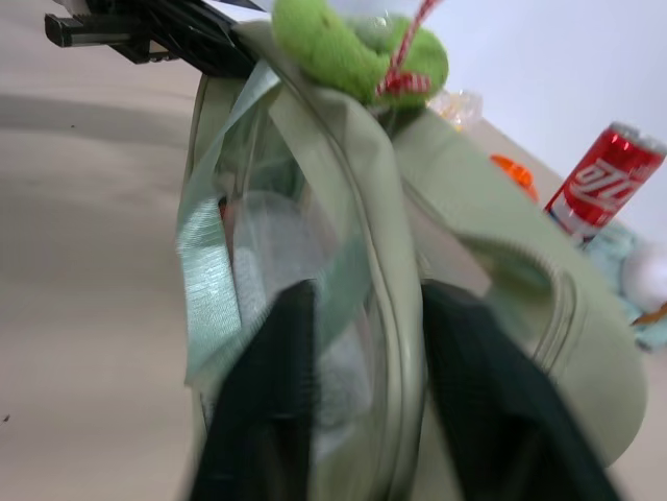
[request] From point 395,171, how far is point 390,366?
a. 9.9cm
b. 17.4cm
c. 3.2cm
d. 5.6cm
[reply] d.
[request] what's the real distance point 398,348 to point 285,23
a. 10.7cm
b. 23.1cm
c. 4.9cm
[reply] a.
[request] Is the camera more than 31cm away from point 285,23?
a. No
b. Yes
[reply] a.
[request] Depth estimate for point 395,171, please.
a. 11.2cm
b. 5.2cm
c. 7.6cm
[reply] a.
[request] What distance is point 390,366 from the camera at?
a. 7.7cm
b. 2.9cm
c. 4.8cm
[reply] a.
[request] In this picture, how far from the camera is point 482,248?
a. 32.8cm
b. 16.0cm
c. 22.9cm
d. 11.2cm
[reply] d.
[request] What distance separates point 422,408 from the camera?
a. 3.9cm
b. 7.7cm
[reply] b.
